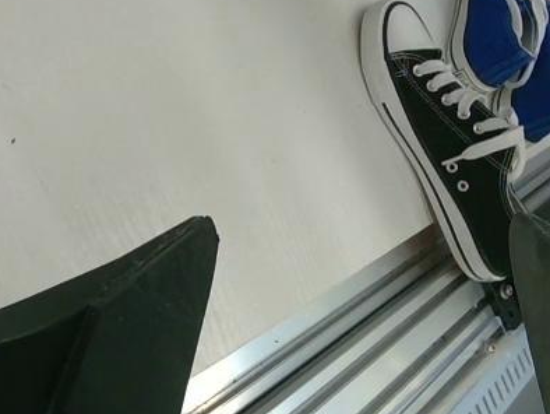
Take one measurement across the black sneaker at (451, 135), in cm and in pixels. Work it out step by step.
Physical size ≈ 7.8 cm
Edges: (408, 158), (492, 114)
Size in the image = √((492 − 408)² + (158 − 114)²) = 95 px
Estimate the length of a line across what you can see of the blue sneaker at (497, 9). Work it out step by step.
Physical size ≈ 9.0 cm
Edges: (457, 4), (546, 16)
Size in the image = √((546 − 457)² + (16 − 4)²) = 90 px
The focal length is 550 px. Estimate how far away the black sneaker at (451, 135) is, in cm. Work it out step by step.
Depth = focal length × physical size / size in the image = 550 × 7.8 / 95 = 45.2 cm
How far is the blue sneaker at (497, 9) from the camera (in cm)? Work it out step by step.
Depth = focal length × physical size / size in the image = 550 × 9.0 / 90 = 55.0 cm
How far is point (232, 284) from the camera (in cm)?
33.2
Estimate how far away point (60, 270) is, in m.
0.27
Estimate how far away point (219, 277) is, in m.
0.33
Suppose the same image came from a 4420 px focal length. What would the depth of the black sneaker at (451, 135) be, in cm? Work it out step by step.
Depth = focal length × physical size / size in the image = 4420 × 7.8 / 95 = 362.9 cm
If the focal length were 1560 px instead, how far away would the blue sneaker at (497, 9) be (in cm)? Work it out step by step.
Depth = focal length × physical size / size in the image = 1560 × 9.0 / 90 = 156.0 cm
